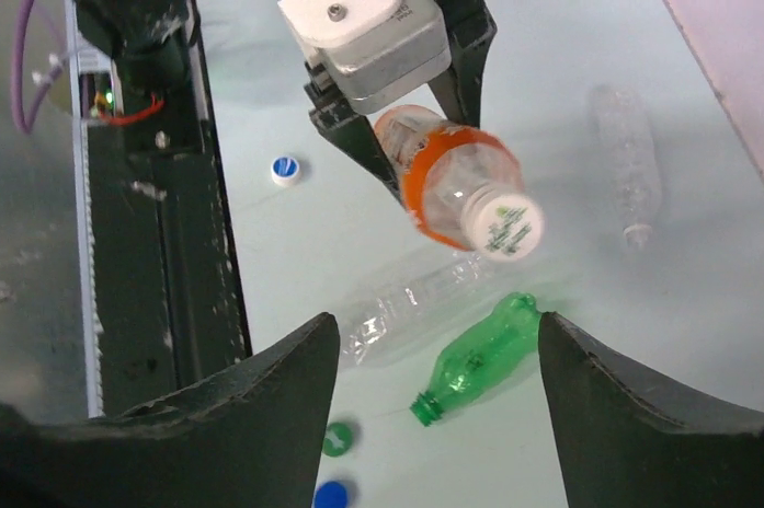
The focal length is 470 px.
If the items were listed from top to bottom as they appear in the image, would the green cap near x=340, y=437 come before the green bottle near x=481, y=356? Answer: No.
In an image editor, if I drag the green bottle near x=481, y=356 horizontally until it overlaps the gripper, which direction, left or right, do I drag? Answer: Left.
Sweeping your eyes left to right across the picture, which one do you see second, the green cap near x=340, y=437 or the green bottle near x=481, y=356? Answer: The green bottle.
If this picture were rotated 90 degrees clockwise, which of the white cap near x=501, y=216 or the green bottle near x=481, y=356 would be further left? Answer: The green bottle.
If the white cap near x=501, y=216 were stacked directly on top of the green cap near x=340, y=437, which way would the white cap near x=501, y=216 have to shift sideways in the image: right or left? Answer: Left.
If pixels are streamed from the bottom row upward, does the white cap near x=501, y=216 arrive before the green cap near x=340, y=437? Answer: No.
